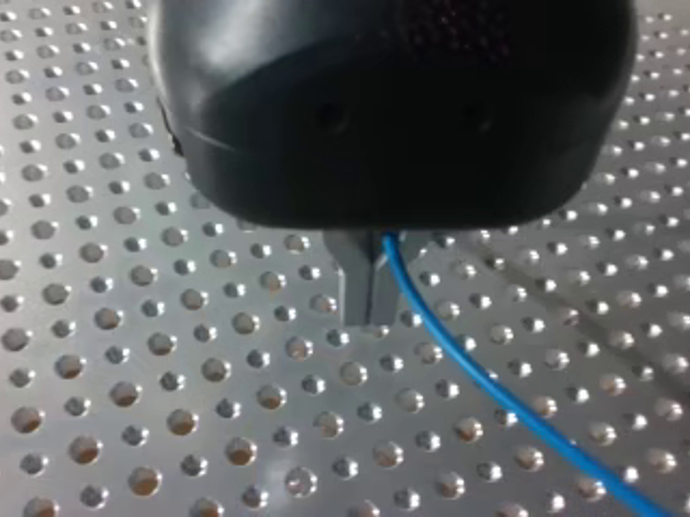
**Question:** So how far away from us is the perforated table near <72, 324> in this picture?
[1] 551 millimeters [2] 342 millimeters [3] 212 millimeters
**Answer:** [3]

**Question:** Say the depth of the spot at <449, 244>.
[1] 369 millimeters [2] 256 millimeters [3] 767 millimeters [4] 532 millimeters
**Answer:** [2]

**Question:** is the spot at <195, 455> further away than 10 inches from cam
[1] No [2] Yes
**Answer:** [1]

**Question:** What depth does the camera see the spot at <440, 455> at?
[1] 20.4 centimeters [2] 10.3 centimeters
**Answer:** [1]

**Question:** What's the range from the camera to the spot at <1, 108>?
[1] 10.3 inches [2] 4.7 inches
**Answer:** [1]

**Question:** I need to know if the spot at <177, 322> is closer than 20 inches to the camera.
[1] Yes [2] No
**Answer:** [1]

